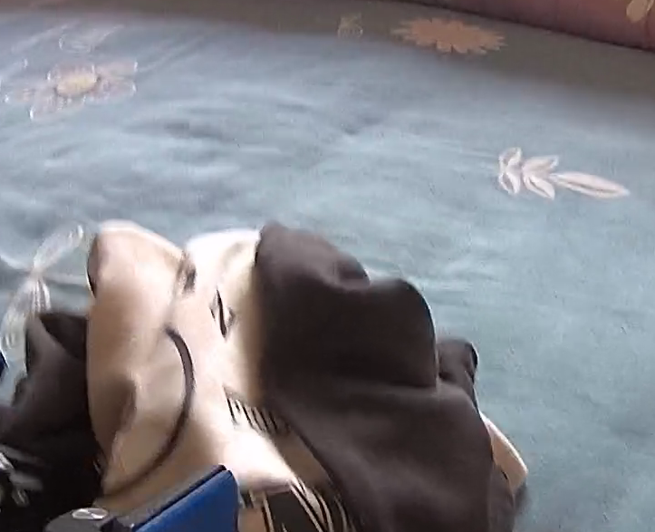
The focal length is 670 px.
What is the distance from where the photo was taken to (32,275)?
0.449 metres

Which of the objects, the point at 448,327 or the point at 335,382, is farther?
the point at 448,327

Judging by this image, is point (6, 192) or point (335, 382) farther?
point (6, 192)

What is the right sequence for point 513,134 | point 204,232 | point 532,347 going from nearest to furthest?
point 532,347 < point 204,232 < point 513,134

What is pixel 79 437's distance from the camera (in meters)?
0.214

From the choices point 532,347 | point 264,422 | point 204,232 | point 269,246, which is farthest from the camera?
point 204,232

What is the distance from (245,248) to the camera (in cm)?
27.2

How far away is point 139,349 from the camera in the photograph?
21.4 cm

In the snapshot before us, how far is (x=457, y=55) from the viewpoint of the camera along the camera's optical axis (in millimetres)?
794

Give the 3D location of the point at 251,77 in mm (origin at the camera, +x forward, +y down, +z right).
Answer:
(726, -207, -88)

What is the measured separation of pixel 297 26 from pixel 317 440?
769 mm

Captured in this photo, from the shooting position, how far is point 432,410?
0.751 feet

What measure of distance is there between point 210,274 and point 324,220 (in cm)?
25.6

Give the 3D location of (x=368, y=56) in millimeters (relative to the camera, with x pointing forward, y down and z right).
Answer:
(779, -249, 42)

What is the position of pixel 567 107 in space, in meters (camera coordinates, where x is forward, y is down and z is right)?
(0.669, -0.172, 0.248)

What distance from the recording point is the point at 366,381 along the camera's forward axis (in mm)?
232

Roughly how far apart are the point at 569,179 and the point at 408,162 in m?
0.138

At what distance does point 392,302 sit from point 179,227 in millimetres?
291

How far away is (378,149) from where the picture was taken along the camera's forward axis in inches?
23.05

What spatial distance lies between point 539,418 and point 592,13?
2.451ft

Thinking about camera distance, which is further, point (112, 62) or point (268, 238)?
point (112, 62)

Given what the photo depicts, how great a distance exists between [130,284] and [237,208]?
0.955ft

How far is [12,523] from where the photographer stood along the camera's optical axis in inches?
6.99
